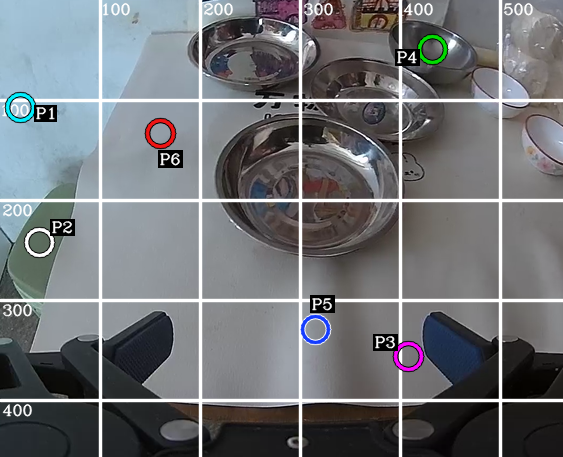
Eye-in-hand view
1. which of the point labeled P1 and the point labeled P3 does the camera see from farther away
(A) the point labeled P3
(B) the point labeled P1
(B)
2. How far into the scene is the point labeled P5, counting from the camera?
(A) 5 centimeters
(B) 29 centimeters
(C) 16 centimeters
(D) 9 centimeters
(B)
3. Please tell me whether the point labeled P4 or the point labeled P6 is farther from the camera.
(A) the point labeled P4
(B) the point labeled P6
(A)
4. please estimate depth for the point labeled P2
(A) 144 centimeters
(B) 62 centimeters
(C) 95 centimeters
(B)
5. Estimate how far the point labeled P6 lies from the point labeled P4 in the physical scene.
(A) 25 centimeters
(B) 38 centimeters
(B)
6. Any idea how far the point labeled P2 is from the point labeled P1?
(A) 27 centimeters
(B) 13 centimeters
(A)
